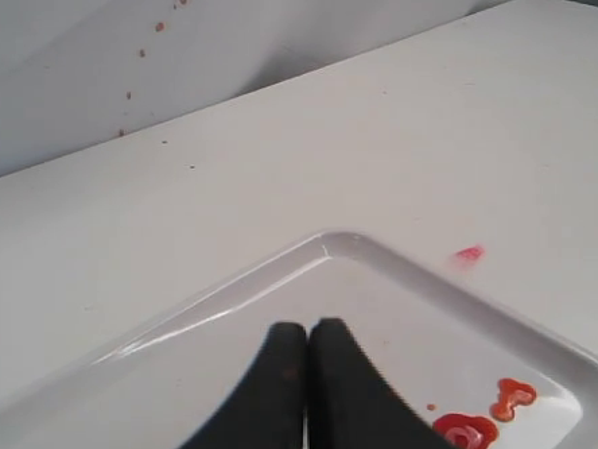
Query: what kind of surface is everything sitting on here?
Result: a plain white surface
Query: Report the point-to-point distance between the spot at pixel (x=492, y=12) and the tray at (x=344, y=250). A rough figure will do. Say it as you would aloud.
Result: Fifty centimetres
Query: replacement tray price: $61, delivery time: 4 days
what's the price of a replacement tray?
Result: a replacement tray is $61.
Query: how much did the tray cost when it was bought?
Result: can't tell from the photo
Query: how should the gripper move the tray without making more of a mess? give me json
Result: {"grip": "hold it by the raised rim", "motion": "lift slowly and keep it level", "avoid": "touching the wet-looking red spots"}
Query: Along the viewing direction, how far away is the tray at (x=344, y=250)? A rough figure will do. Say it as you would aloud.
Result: Forty centimetres
